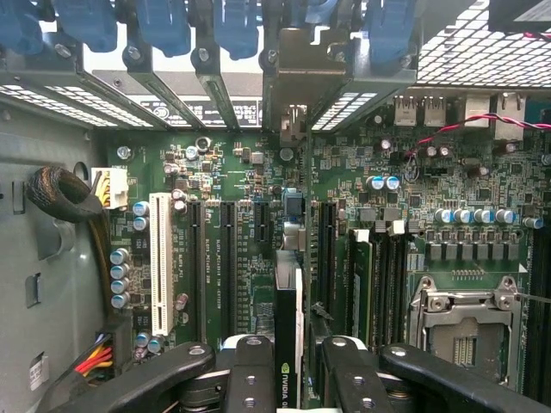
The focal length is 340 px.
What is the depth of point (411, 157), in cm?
20.5
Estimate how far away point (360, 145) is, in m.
0.213
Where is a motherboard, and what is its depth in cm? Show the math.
Pixel: (410, 247)
Edge pixels: (115, 269), (530, 251)
Size in the image = √((530 − 115)² + (269 − 251)²) = 415 px
Actual size ≈ 26.8 cm
Depth = focal length × actual size / size in the image = 340 × 26.8 / 415 = 22.0 cm
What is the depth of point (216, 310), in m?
0.216
